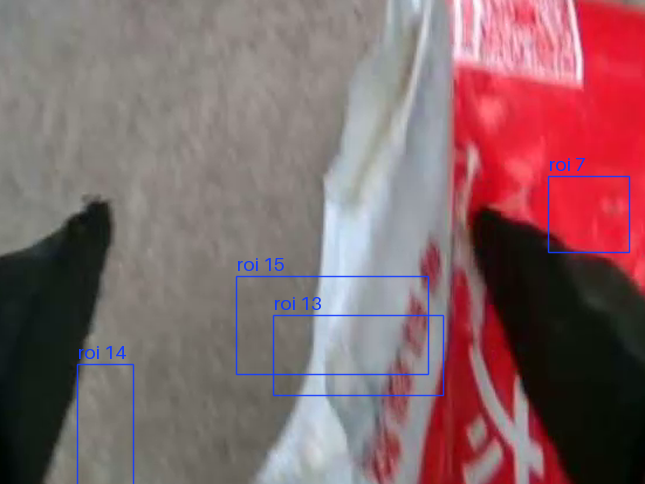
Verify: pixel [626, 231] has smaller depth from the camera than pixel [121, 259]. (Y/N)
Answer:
Y
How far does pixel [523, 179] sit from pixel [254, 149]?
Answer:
0.089 metres
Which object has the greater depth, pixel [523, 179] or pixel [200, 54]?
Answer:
pixel [200, 54]
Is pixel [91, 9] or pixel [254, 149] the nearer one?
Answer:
pixel [254, 149]
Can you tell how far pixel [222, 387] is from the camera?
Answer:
0.173 metres
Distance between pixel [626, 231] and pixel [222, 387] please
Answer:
0.112 metres
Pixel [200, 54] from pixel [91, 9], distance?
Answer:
0.059 metres
